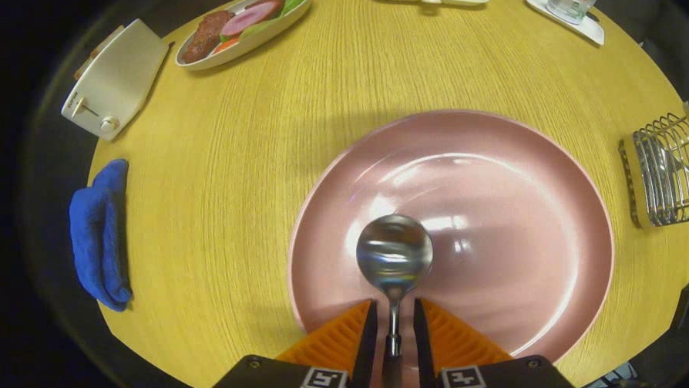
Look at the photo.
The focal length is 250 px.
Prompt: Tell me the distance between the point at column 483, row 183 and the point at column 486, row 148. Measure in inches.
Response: 1.1 in

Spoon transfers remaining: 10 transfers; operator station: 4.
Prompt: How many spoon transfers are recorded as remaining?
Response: 10 transfers

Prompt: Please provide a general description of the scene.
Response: A gripper with orange and black fingers holds a metal spoon over a large pink plate on a light wood-grain table. Around the plate are a blue cloth, a white toaster, a white dish of food and a metal rack.

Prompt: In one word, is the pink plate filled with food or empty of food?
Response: Empty

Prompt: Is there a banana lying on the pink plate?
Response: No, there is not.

